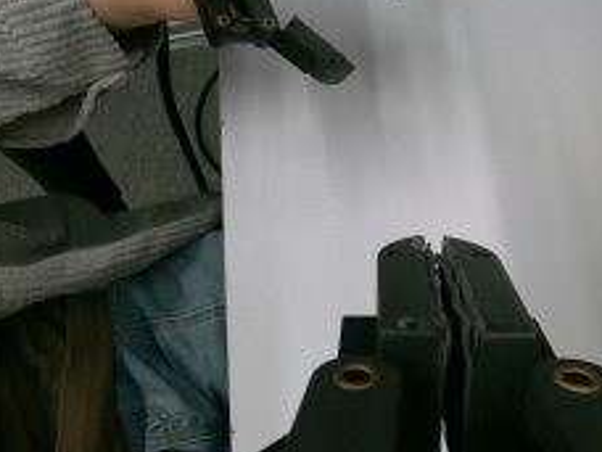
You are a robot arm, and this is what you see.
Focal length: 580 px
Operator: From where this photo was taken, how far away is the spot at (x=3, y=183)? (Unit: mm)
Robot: Estimated at 1369 mm.
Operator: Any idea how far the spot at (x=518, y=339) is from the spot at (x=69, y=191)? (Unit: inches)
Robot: They're about 22.9 in apart.
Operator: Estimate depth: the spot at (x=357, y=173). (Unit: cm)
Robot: It's about 36.9 cm away.
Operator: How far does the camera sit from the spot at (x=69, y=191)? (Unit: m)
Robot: I'd say 0.595 m.
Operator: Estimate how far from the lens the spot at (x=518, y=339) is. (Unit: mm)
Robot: Roughly 72 mm.
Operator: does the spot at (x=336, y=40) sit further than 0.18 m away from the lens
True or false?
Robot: True.
